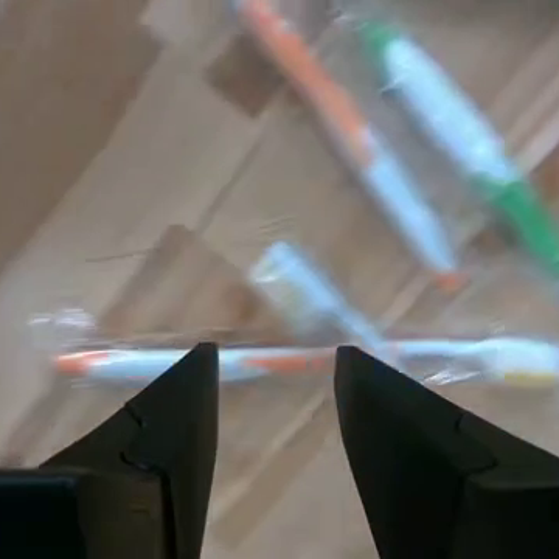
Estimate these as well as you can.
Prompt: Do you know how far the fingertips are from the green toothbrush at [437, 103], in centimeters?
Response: about 11.7 centimeters

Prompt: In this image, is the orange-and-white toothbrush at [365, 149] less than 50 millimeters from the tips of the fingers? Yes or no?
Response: no

